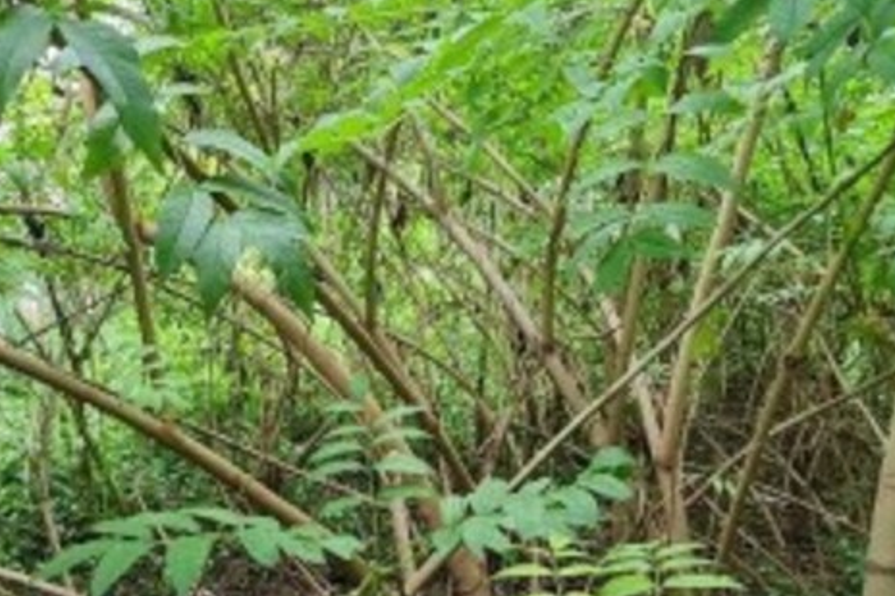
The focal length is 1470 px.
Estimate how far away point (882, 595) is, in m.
1.31
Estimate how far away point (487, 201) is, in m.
2.84
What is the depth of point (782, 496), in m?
2.77
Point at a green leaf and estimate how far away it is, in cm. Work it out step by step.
Location: (116, 80)
Edge pixels: (76, 18), (161, 153)
Apparent span = sqrt((161 - 76)^2 + (153 - 18)^2) = 160 px
Actual span: about 11.7 cm
Distance = focal length * actual span / apparent span = 1470 * 11.7 / 160 = 107.5 cm
